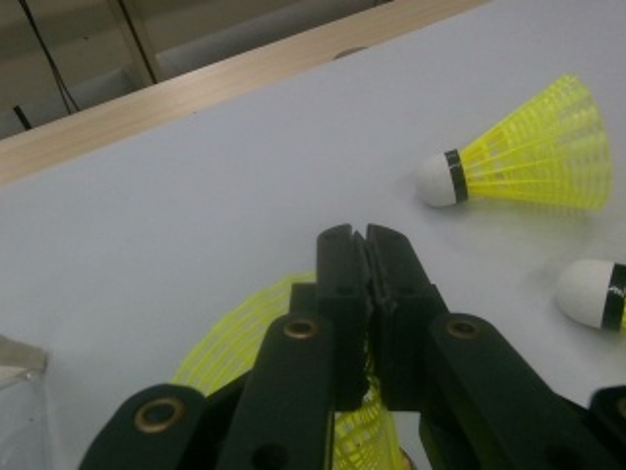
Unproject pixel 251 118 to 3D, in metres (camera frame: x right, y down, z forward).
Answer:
(-0.042, -0.079, 0.290)

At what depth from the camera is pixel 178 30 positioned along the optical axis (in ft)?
4.253

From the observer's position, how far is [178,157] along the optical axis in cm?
27.1

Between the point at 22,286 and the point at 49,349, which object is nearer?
the point at 49,349

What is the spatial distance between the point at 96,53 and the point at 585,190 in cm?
137.6

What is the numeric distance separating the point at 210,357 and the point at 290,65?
28.1 cm

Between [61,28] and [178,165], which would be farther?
[61,28]

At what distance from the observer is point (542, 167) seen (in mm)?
186

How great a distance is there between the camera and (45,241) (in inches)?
9.25

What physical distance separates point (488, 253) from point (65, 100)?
1.360m

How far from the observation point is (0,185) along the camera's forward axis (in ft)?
0.982

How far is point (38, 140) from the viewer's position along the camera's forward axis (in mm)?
338

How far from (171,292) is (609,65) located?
320 mm

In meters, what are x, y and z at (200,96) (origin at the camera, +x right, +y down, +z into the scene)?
(-0.094, -0.115, 0.355)

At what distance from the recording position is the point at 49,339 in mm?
195

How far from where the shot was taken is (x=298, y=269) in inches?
8.10

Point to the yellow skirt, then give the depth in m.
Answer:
(239, 339), 0.181 m

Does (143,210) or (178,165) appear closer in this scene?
(143,210)
